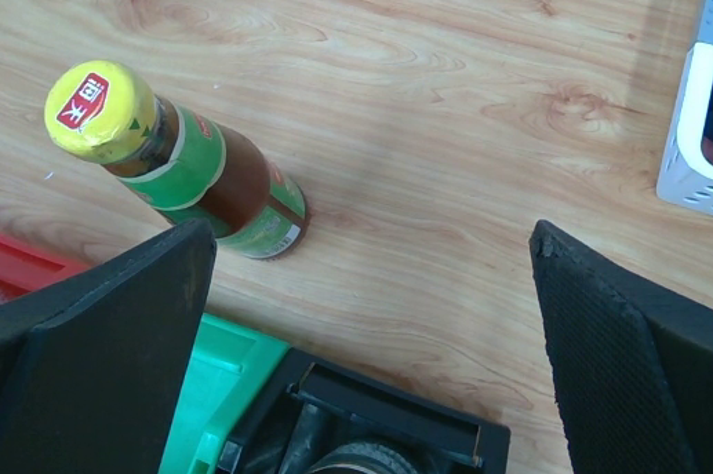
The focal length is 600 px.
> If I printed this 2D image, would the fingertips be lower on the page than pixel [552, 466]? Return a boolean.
false
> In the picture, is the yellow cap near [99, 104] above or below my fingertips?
above
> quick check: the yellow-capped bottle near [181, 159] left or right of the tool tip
left
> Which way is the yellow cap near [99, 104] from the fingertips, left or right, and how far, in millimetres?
85 to the left
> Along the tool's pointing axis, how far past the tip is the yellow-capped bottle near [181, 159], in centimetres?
5.8
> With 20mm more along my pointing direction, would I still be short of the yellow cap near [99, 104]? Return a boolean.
true
